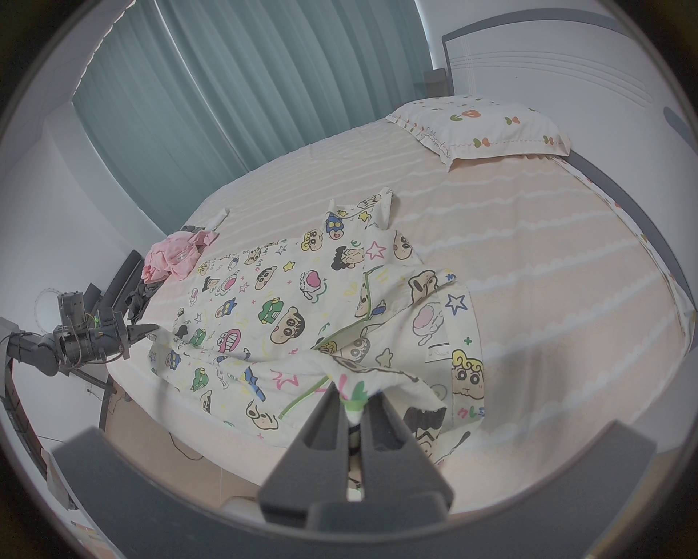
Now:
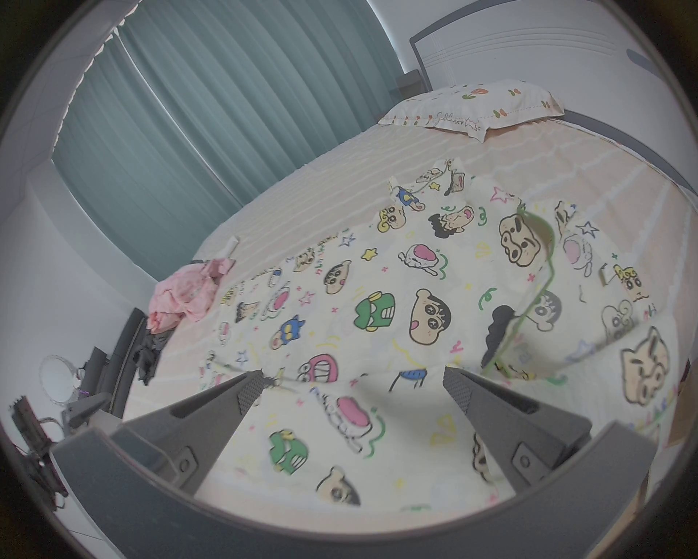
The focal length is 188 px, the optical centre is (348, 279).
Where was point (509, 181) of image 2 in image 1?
[429, 226]
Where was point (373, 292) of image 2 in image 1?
[275, 297]
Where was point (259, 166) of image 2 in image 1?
[269, 136]
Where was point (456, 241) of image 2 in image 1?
[342, 274]
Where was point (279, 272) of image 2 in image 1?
[237, 260]
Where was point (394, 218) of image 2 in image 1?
[314, 241]
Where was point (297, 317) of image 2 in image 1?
[234, 299]
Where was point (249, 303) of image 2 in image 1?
[213, 278]
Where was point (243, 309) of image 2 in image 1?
[209, 282]
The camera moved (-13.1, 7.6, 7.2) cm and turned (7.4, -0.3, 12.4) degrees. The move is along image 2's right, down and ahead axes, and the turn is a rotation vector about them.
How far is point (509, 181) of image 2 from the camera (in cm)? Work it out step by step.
In image 1: (429, 226)
Lens distortion: too large to triangulate
Estimated depth ≈ 20.8 cm
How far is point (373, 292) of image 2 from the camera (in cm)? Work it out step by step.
In image 1: (275, 297)
Lens distortion: small
With the camera's turn undone = (275, 297) rotated by (-7.4, 0.3, -12.4) degrees = (283, 337)
Disparity in x = 283 - 373 = -90 px
Pixels from centre = 283 - 348 = -65 px
Depth = (focal length * move right - pixels from centre * move ahead) / disparity = (188 * (-13.1) - (-65) * 7.2) / (-90) = (-2462.8 - (-468)) / (-90) = -1994.8 / (-90) = 22.2 cm
